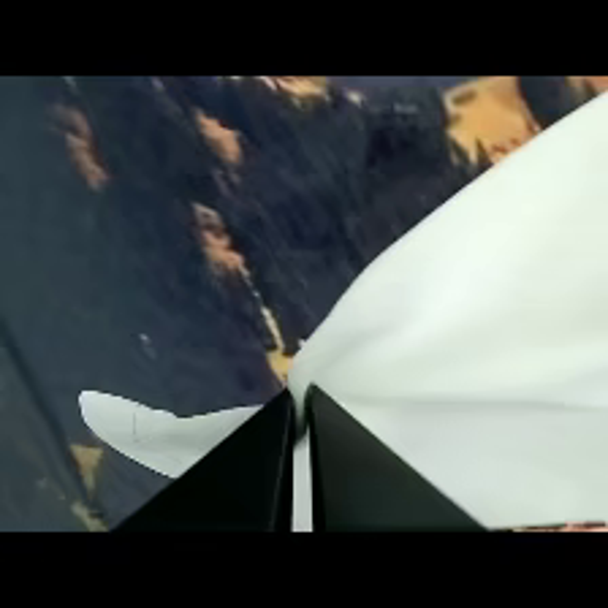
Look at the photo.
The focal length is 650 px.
[request] From the viewpoint of this shot, is the spot at pixel [280, 215] under 200 millimeters away? True or false?
[reply] false
[request] Do you think the spot at pixel [42, 449] or the spot at pixel [289, 237] is closer to the camera?
[reply] That's the spot at pixel [289, 237].
[request] Which of the spot at pixel [473, 120] and the spot at pixel [88, 183] is at the front, depth-wise?
[reply] That's the spot at pixel [473, 120].
[request] What's the spatial distance between the spot at pixel [207, 280] and the spot at pixel [145, 123]?
[reply] About 85 millimeters.
[request] what is distance between the spot at pixel [280, 215] and the spot at pixel [289, 237]
[reply] It's about 11 millimeters.
[request] If I'm looking through this camera, how far away is the spot at pixel [207, 280]?
[reply] I'd estimate 339 millimeters.
[request] For this image, determine the depth of the spot at pixel [145, 123].
[reply] I'd say 326 millimeters.
[request] How far apart are the spot at pixel [88, 183] and the spot at pixel [473, 120] in real space, point to point?
[reply] Looks like 194 millimeters.
